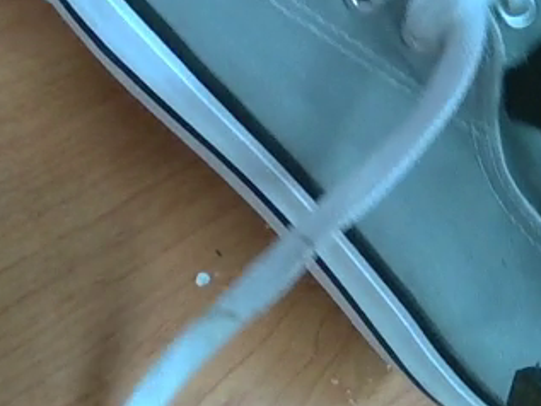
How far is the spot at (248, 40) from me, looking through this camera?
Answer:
15.2 cm
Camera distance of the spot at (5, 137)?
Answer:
18.8 cm
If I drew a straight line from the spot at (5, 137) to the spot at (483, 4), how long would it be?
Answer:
13.2 cm
